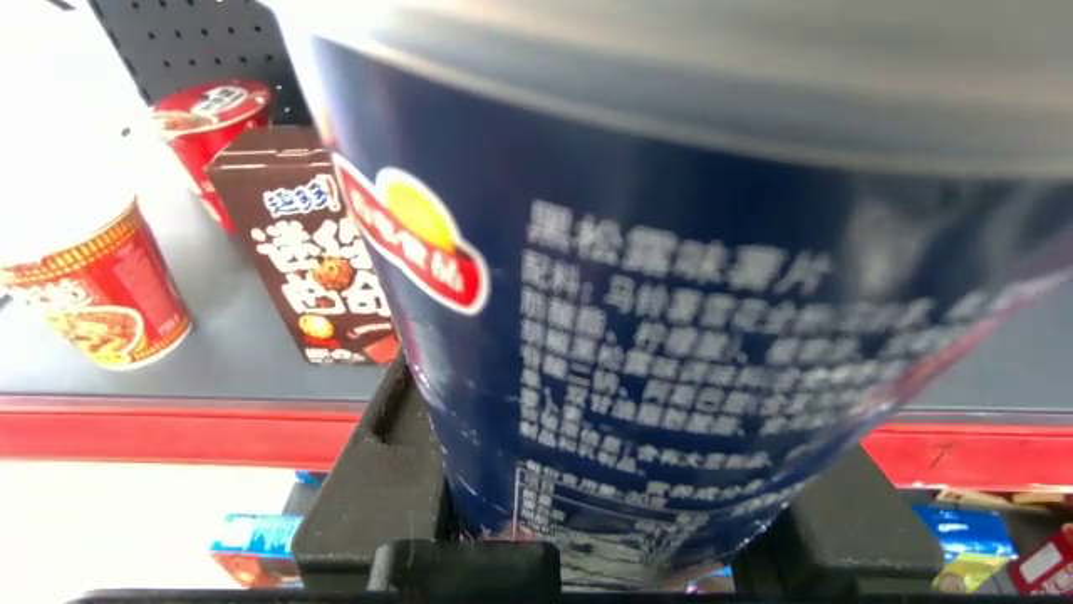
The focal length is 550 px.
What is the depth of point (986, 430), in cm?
30.7
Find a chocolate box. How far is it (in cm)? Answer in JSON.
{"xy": [270, 173], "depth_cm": 26.2}
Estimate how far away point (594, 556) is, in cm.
7.6
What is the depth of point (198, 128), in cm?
40.7
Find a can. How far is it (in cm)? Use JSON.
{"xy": [713, 203], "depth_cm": 3.5}
